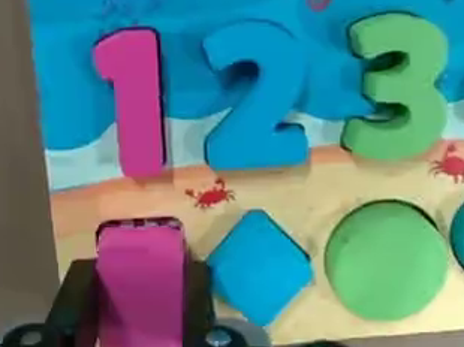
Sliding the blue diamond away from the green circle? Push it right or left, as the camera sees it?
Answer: left
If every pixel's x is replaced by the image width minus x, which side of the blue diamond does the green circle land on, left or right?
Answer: left
